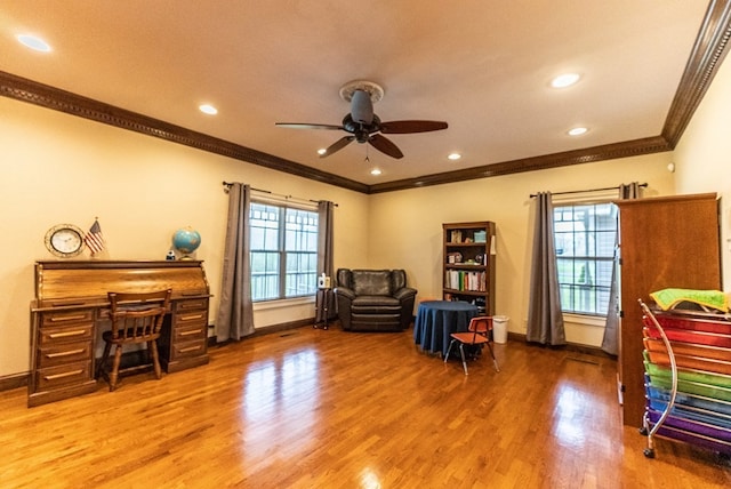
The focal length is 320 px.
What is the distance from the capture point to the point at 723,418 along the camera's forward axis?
1.98m

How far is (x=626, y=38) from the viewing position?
2.23 meters

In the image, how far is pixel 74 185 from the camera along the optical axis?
336cm

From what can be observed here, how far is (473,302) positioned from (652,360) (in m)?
3.12

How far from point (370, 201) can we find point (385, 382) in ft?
14.8

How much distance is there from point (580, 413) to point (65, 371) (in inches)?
177

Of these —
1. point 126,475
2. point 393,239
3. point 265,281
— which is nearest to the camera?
point 126,475

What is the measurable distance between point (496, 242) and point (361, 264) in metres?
2.85

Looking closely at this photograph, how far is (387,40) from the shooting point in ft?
7.52

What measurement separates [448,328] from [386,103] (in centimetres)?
271

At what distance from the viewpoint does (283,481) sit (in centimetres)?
188

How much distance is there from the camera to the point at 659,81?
9.09ft

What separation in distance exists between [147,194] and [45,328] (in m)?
1.73

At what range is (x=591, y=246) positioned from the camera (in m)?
4.59

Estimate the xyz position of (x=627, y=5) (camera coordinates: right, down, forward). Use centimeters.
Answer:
(158, -145, 195)

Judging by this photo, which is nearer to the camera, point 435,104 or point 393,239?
point 435,104

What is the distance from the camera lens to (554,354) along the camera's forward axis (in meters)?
4.39

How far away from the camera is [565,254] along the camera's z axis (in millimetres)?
4777

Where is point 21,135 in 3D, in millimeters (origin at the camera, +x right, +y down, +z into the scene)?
(-3259, -1032, 3055)

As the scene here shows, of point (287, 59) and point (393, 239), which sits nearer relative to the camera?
point (287, 59)

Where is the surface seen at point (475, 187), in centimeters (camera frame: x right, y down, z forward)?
(192, -98, 562)

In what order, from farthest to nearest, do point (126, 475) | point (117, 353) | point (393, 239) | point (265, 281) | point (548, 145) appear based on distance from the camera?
point (393, 239) > point (265, 281) > point (548, 145) > point (117, 353) > point (126, 475)

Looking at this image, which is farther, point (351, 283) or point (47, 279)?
point (351, 283)
